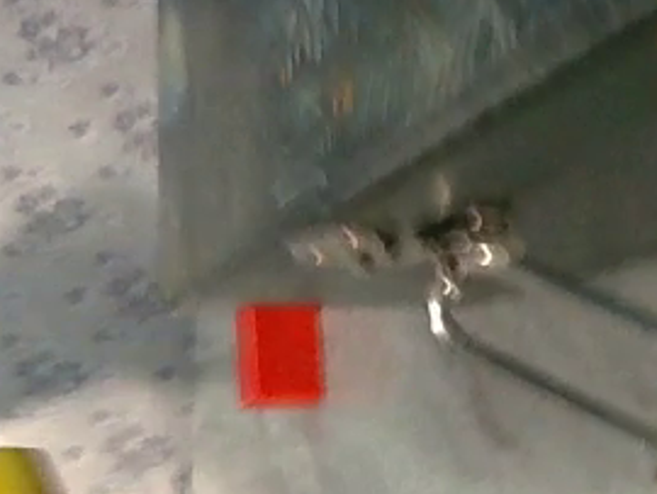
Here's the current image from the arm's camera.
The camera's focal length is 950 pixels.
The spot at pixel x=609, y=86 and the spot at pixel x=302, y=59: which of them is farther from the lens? the spot at pixel x=302, y=59
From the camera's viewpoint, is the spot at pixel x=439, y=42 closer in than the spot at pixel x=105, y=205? yes
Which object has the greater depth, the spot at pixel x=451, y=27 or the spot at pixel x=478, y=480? the spot at pixel x=478, y=480
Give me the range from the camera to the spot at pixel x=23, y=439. 25.8 in
